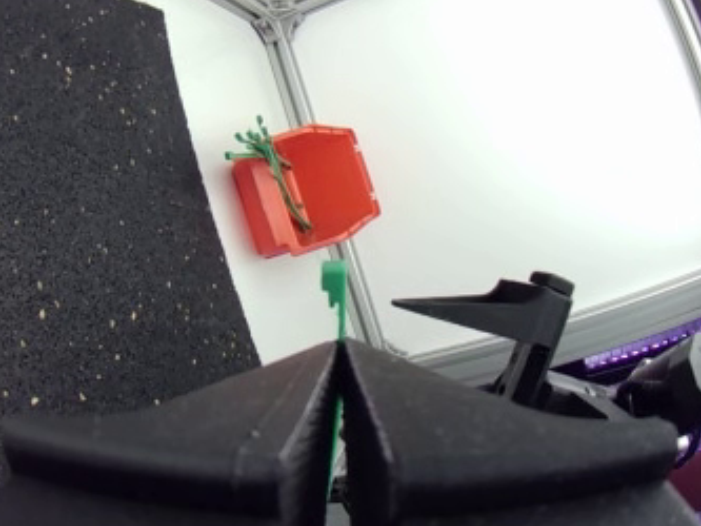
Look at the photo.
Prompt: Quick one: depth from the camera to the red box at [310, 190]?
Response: Around 75.9 centimeters.

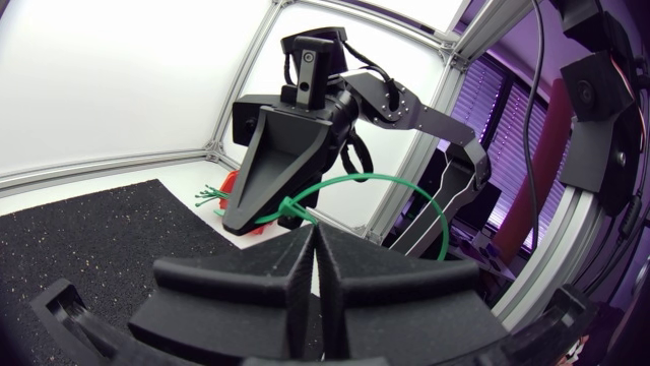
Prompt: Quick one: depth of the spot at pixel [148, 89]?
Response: Around 51.6 centimeters.

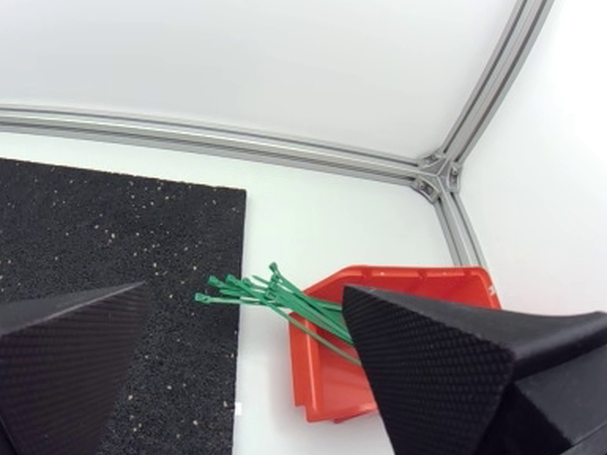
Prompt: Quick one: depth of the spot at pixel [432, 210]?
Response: Around 64.9 centimeters.

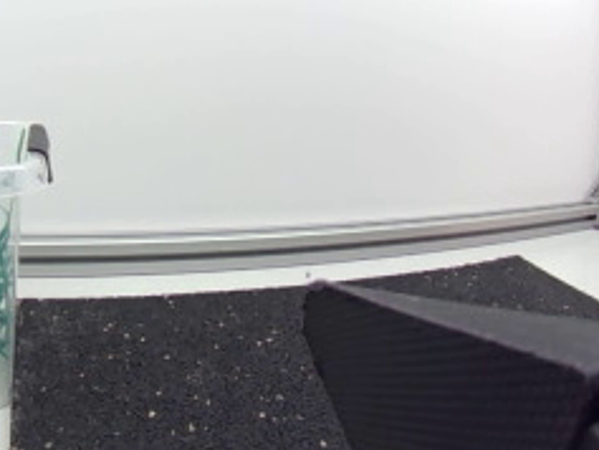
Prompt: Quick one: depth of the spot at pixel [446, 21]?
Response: Around 73.4 centimeters.

